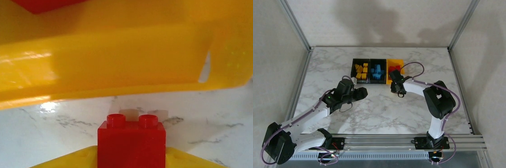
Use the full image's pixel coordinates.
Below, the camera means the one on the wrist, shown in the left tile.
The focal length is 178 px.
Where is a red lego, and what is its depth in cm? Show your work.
Pixel: (131, 154)
Endpoints: (97, 154), (164, 154)
Span in pixels = 164 − 97 = 67 px
True span ≈ 3.1 cm
Depth = focal length × true span / span in pixels = 178 × 3.1 / 67 = 8.2 cm
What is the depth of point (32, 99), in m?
0.065
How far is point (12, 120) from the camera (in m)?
0.104
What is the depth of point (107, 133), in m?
0.082
